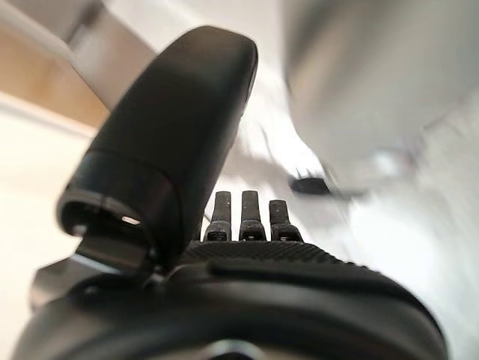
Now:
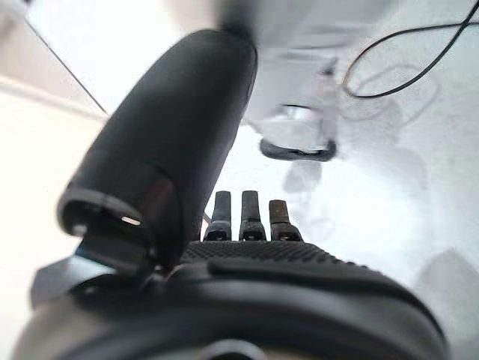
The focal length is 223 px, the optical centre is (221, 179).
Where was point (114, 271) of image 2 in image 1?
on the gripper
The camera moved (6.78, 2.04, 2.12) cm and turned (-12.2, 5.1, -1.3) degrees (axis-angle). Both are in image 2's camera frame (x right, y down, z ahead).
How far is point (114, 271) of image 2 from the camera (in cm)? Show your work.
Match in image 1: it moves with the camera, so can't triangulate
Estimated depth ≈ 5.0 cm
